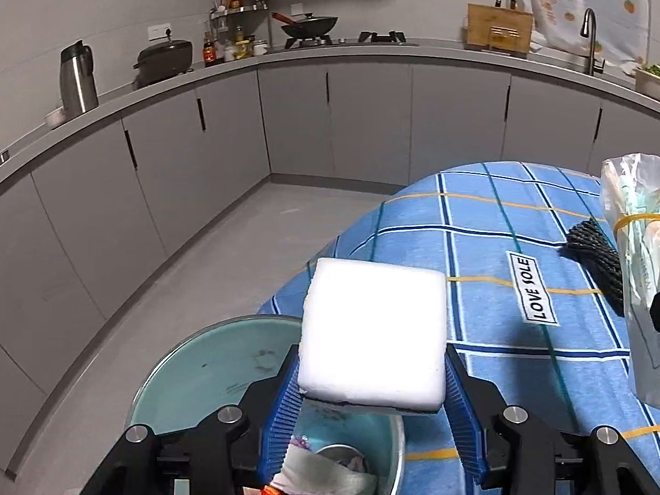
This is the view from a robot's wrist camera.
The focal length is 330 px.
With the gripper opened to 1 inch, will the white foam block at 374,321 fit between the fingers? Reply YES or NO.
NO

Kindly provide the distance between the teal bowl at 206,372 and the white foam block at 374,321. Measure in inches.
9.5

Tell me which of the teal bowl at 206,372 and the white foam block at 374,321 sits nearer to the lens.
white foam block

